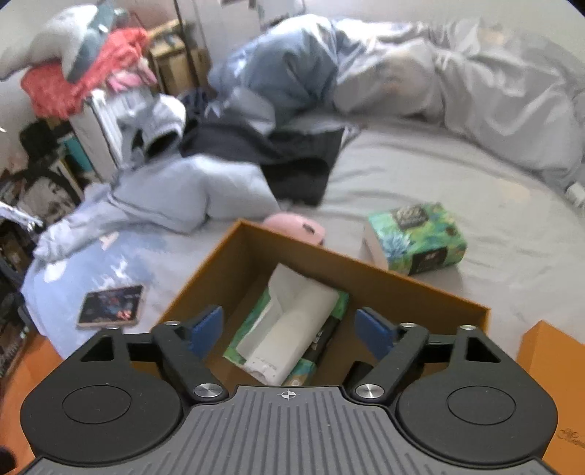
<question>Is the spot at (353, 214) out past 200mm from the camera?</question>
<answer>yes</answer>
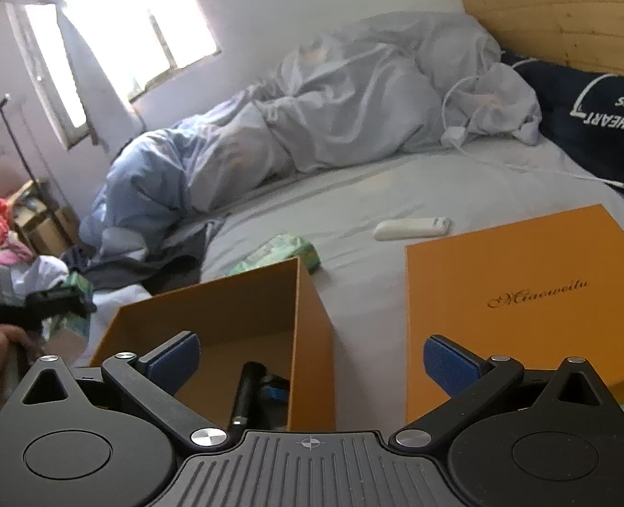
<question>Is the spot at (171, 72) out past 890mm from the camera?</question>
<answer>yes</answer>
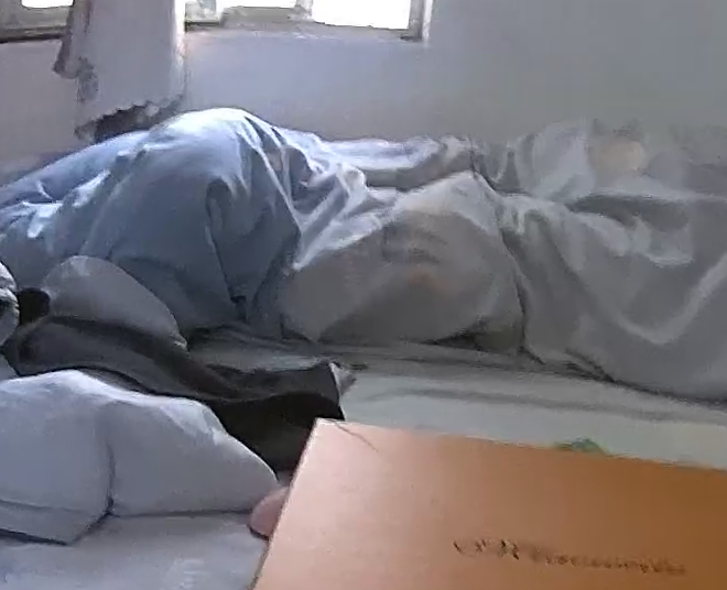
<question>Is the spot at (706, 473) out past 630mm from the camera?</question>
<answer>no</answer>
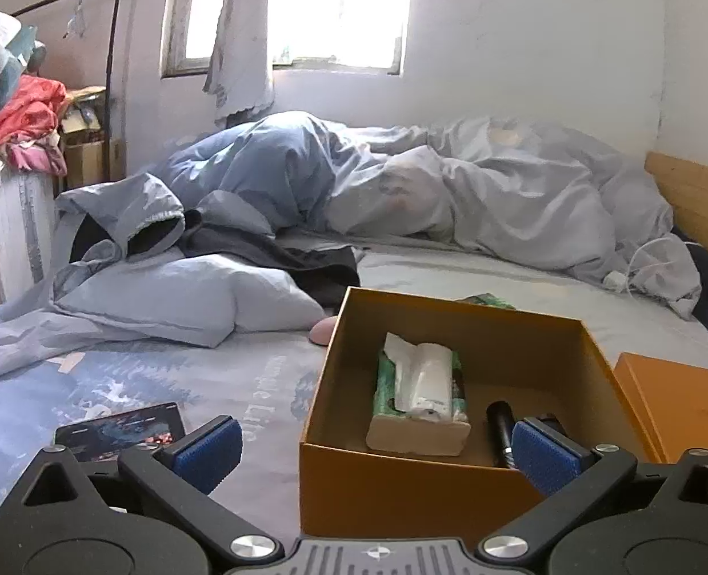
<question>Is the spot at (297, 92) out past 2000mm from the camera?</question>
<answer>no</answer>
